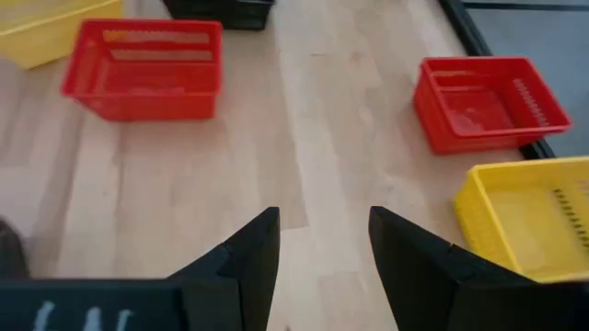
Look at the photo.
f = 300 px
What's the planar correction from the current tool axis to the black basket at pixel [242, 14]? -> Left by 8.2 cm / up by 11.0 cm
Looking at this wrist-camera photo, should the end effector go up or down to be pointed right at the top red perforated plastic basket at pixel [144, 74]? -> Up
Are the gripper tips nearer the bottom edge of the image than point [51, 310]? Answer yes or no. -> No
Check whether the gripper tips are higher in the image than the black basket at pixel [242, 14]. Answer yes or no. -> No
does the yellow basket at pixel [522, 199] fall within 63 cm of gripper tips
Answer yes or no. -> Yes
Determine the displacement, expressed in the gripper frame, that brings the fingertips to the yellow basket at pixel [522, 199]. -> Right by 25.4 cm / down by 9.8 cm / forward by 21.6 cm
